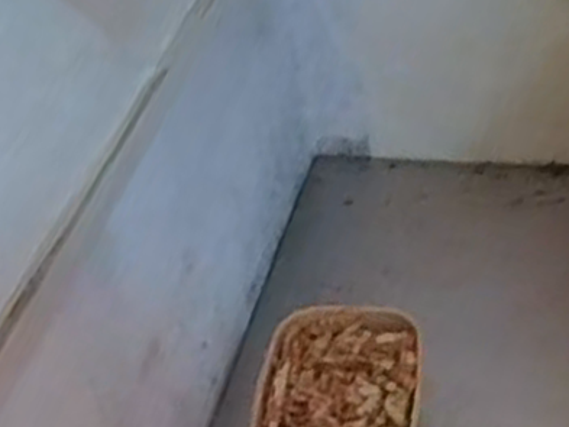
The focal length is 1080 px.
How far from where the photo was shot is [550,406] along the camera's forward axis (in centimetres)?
85.8

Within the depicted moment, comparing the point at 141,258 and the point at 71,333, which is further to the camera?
the point at 141,258

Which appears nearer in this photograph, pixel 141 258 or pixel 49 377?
pixel 49 377

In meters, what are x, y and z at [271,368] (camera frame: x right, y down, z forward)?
(-0.010, 0.119, 0.834)

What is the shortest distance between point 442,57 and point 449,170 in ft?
0.402

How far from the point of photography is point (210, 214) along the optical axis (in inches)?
35.13

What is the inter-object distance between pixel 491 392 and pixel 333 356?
5.71 inches

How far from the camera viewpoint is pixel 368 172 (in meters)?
1.075

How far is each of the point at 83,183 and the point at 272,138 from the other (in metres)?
0.389

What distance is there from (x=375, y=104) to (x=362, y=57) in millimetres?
54

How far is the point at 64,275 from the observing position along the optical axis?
0.632 m

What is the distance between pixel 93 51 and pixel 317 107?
1.374 ft

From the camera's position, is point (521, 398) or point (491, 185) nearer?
point (521, 398)

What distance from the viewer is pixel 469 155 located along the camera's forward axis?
106.3 cm

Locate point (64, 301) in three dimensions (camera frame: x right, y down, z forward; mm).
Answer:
(-126, 51, 637)

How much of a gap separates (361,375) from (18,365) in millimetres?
297

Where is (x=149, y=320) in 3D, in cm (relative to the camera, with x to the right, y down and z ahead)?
(-9.4, 7.5, 76.9)

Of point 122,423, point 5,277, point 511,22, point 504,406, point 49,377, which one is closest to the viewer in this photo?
point 5,277

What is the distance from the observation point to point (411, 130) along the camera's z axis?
1.055 meters

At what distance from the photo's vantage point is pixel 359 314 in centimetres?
84.9

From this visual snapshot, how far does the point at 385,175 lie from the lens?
1073mm

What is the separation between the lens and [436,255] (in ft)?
3.306

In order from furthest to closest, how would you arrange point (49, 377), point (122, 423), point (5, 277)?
point (122, 423) → point (49, 377) → point (5, 277)
